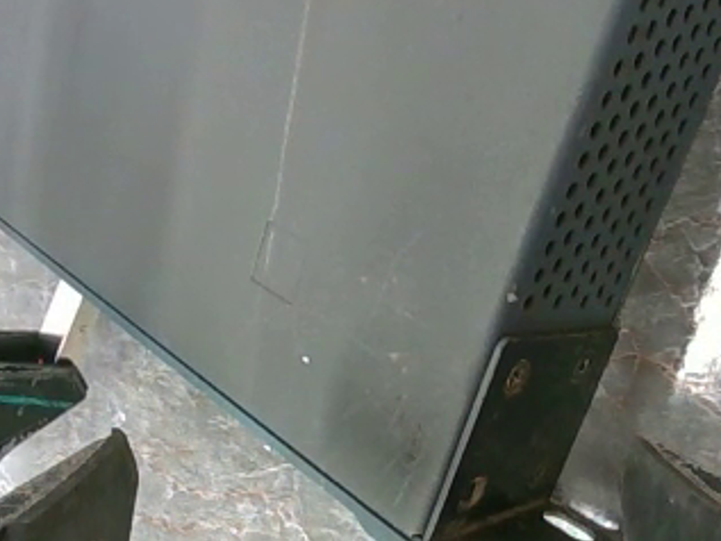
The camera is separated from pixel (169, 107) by 8.0 inches.
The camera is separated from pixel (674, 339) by 6.6 inches.
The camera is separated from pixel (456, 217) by 5.9 inches.
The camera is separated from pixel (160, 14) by 8.1 inches.
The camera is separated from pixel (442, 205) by 6.0 inches.
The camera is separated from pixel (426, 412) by 6.0 inches.
